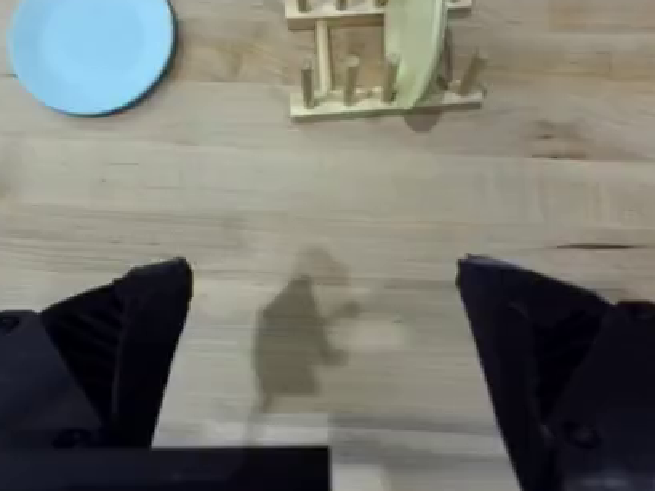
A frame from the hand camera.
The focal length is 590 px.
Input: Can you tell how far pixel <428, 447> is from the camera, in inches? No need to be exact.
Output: about 14 inches
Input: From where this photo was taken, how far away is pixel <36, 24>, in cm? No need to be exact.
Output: about 40 centimetres
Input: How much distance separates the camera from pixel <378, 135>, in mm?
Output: about 394 millimetres
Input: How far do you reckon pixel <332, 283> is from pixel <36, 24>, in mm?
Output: about 275 millimetres
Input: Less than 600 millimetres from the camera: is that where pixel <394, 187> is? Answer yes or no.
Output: yes
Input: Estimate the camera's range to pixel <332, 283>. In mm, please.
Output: about 381 millimetres
